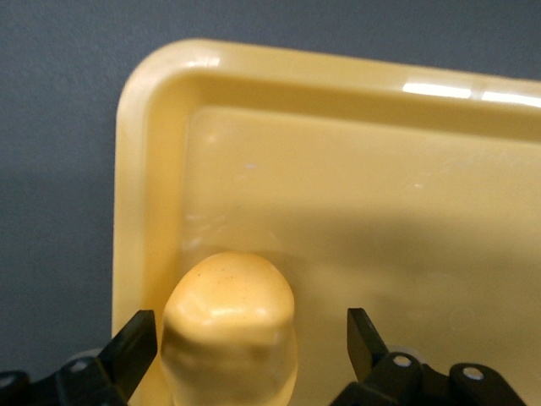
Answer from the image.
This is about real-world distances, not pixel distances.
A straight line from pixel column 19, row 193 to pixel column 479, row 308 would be 0.253 m long.
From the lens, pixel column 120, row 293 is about 0.143 m away.
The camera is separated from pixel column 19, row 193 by 0.164 m.
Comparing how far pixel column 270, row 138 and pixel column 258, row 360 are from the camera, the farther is pixel column 270, row 138.
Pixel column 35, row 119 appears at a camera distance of 0.160 m.
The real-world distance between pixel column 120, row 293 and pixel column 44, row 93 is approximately 0.105 m.
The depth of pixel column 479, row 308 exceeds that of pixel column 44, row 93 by 0.024 m.
